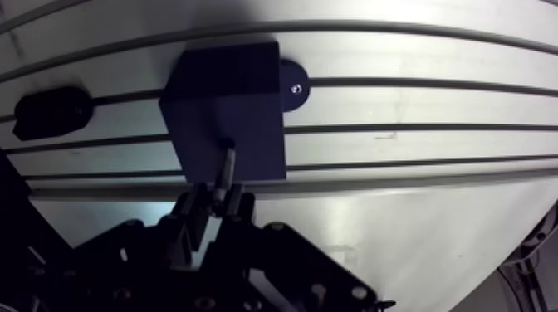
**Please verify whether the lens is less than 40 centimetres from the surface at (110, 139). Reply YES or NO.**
YES

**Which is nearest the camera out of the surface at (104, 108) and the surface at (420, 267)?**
The surface at (104, 108)

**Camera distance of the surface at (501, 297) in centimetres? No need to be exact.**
166 centimetres

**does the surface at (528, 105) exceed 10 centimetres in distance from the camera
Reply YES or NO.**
YES

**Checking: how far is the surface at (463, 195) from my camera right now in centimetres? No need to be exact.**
34 centimetres

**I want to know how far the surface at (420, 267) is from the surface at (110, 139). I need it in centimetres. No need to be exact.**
50 centimetres

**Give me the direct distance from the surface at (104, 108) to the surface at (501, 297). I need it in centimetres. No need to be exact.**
243 centimetres

